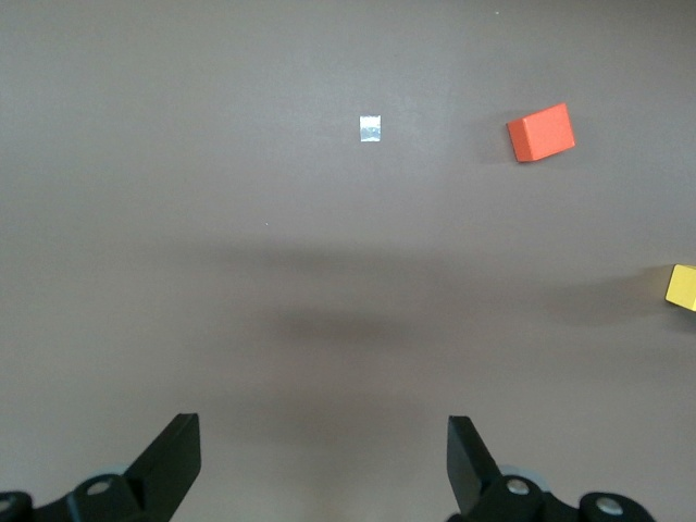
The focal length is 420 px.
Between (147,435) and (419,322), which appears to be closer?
(419,322)

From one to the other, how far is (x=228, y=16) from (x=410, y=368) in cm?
48.9

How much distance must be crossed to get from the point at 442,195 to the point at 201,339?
14.50 inches

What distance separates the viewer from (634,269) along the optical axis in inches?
21.38

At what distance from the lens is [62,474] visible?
0.613m

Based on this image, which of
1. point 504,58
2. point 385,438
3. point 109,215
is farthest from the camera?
point 385,438

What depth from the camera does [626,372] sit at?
22.65 inches

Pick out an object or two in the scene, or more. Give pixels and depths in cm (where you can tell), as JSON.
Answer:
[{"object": "yellow cube", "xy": [683, 285]}, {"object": "lighter orange-red cube", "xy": [541, 132], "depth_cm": 46.1}]

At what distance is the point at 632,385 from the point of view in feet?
1.901

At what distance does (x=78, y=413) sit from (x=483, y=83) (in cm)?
69.6

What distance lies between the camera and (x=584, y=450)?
23.71 inches

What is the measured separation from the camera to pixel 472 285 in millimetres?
549

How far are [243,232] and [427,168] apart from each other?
0.802 feet

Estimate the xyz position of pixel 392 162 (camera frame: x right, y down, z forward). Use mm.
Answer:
(50, -126, 515)

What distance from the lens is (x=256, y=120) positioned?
1.655ft

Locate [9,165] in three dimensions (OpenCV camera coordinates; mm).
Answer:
(-423, -124, 517)

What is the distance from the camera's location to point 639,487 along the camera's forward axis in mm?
616

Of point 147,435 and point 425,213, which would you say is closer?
point 425,213
